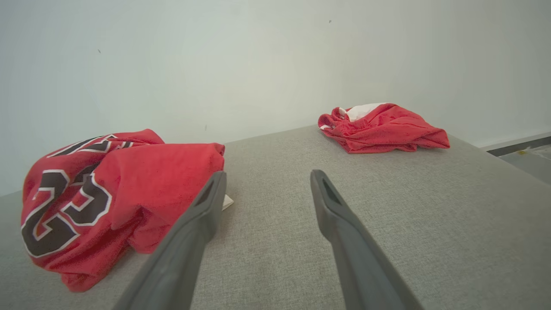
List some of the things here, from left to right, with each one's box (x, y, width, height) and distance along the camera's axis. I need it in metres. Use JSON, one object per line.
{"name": "red cloth", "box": [21, 130, 203, 161], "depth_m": 0.181}
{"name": "red cloth", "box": [318, 103, 132, 51], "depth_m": 0.295}

